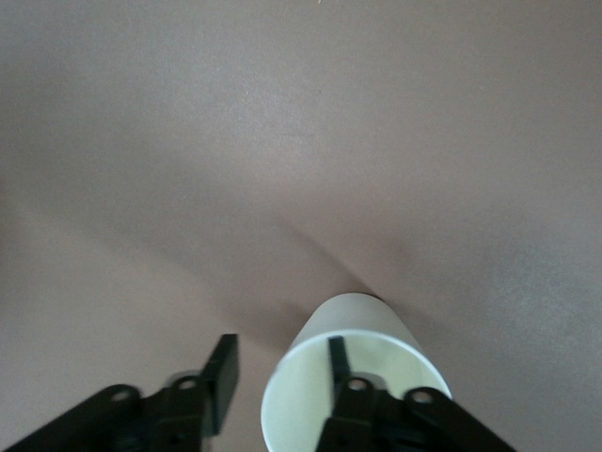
does the gripper need to shift left to line up with the cup
Return a boolean. Answer: False
From the hand camera, give the cup's vertical offset from the gripper centerline. No need to be exact. Spell it out. Answer: Down by one inch.
depth of the cup
No need to be exact. Spell it out. Answer: Seven inches.
